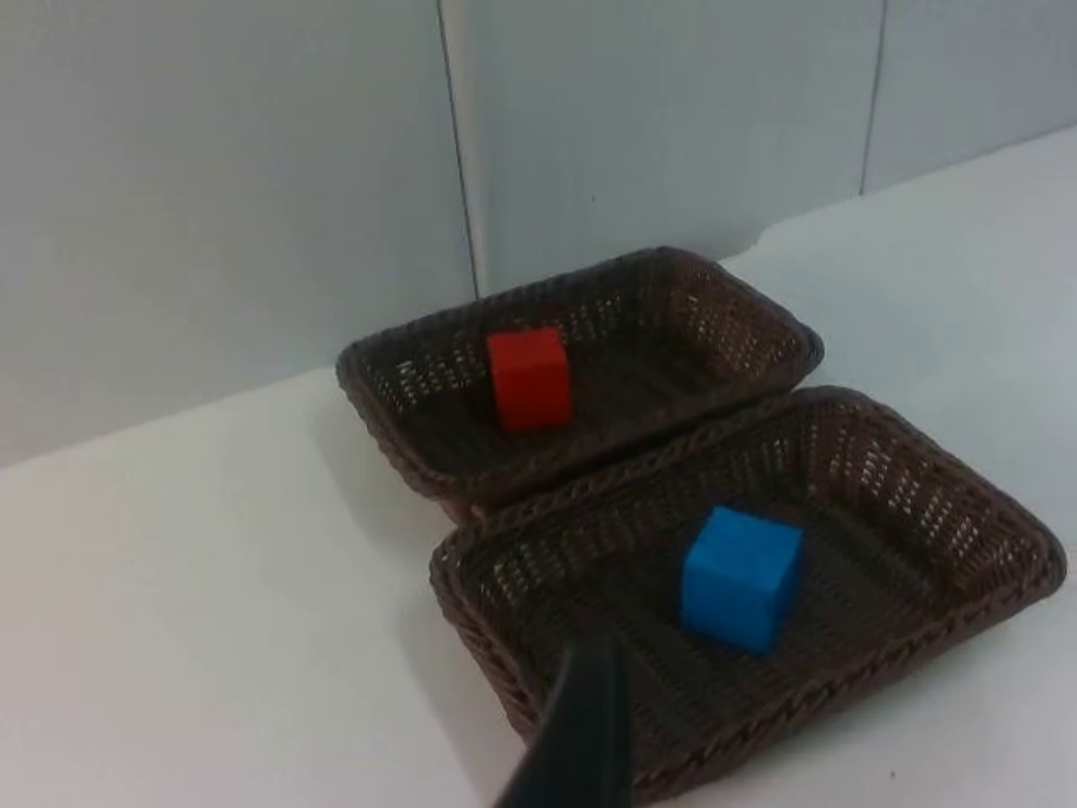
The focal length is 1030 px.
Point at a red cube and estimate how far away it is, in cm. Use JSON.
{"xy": [529, 362], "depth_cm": 67.5}
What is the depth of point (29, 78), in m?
0.610
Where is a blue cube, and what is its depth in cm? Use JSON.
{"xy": [737, 581], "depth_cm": 52.2}
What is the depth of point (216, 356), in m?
0.763
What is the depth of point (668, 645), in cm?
55.4
